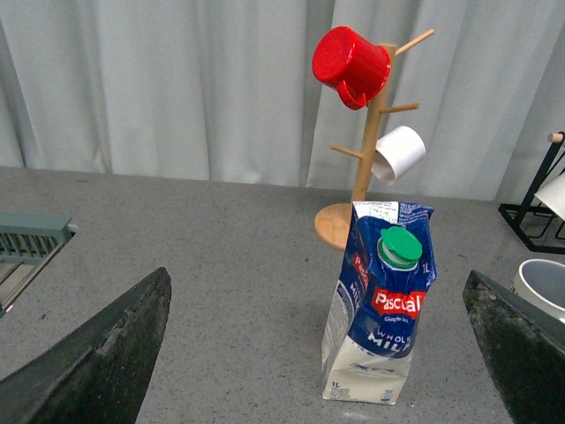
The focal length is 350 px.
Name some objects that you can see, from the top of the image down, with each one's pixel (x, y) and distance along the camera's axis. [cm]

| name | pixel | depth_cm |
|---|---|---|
| red mug | [343, 60] | 39.2 |
| white mug | [397, 151] | 51.2 |
| black metal rack | [514, 215] | 65.9 |
| wooden mug tree | [331, 223] | 59.1 |
| blue and white milk carton | [388, 269] | 25.6 |
| white mug | [540, 282] | 41.5 |

